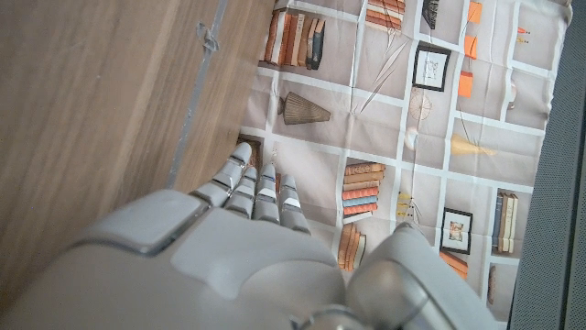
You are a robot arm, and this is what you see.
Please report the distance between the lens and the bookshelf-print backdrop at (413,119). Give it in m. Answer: Roughly 0.549 m.
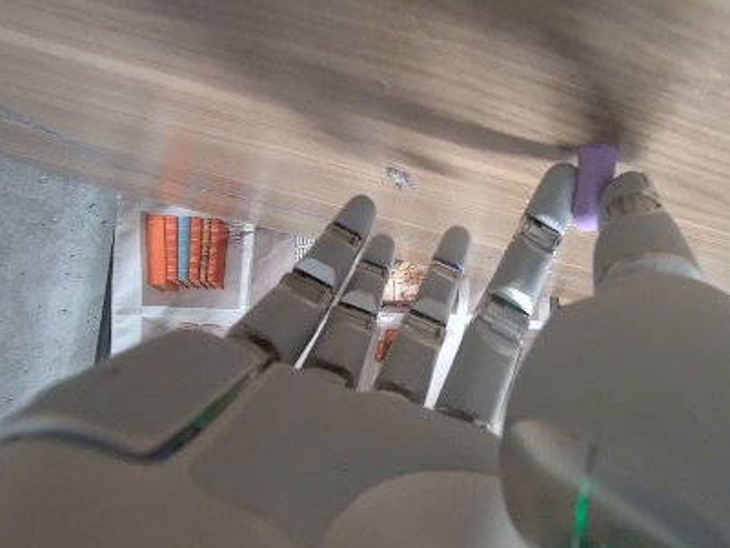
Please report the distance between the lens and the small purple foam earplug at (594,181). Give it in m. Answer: Roughly 0.114 m.
